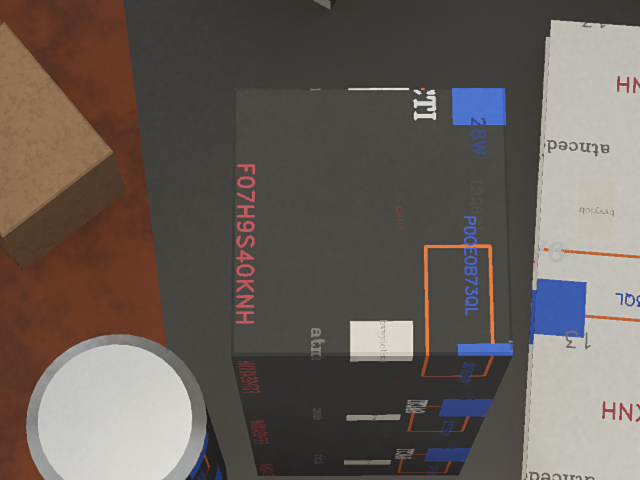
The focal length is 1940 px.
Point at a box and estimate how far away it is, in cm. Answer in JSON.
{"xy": [369, 276], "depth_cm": 49.9}
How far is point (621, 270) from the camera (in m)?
0.696
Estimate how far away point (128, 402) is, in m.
0.566
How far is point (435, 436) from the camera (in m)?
0.613
